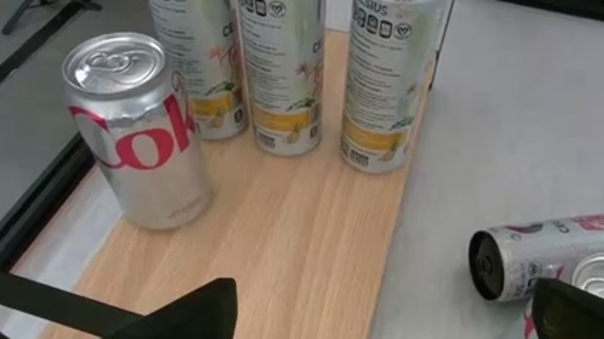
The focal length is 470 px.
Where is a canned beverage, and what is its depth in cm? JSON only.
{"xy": [126, 96], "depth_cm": 24.5}
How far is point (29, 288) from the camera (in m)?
0.150
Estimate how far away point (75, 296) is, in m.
0.150
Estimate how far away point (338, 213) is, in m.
0.348
